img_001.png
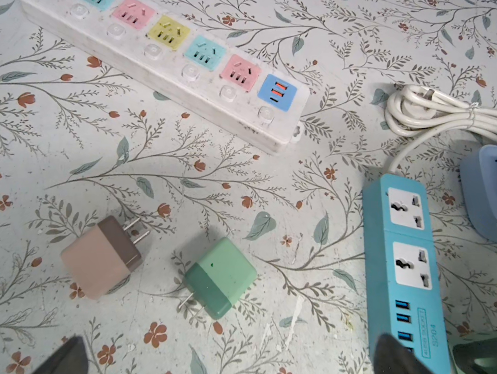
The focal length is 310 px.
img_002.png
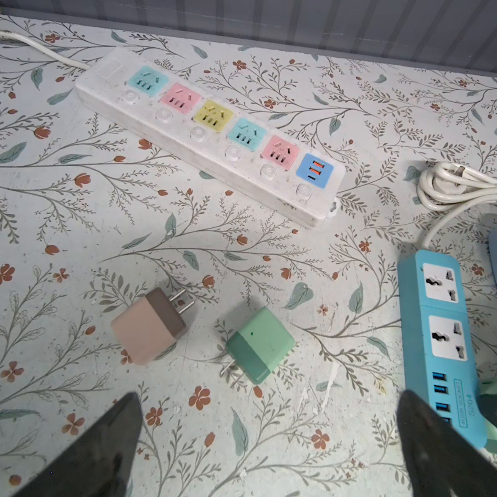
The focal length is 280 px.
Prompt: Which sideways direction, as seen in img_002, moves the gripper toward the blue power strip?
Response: right

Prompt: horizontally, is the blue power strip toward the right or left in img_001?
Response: right

